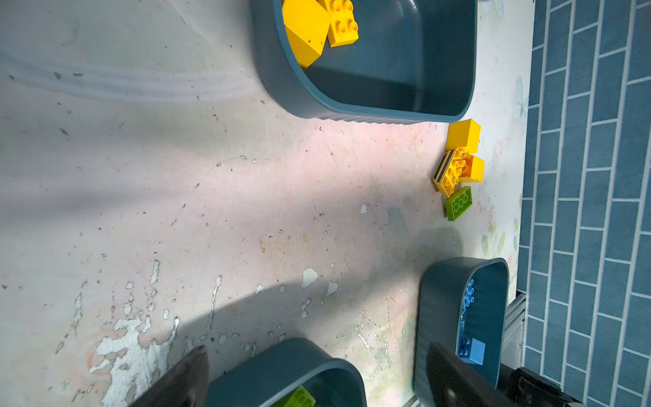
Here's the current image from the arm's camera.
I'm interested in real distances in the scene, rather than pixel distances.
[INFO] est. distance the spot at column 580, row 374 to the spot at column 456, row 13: 87.6 cm
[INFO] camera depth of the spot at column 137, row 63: 15.2 cm
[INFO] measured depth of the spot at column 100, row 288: 15.2 cm
